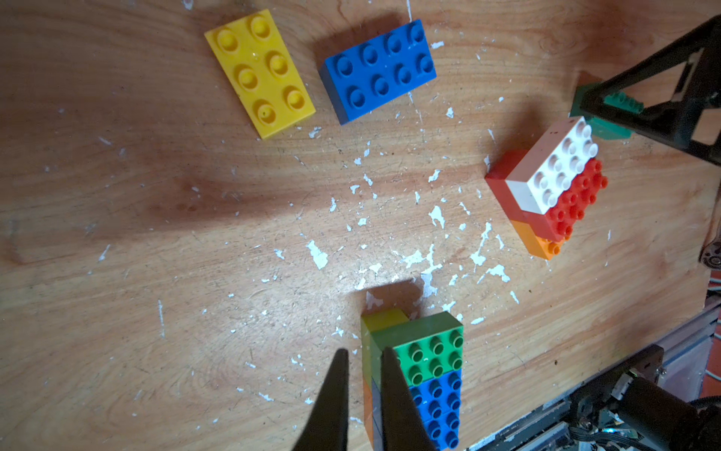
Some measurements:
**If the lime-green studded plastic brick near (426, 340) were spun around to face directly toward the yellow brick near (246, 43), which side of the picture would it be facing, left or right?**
left

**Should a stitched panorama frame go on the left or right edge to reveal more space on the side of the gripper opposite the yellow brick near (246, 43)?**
right

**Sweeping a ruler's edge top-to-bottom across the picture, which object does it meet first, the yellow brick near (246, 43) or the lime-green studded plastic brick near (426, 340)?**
the yellow brick

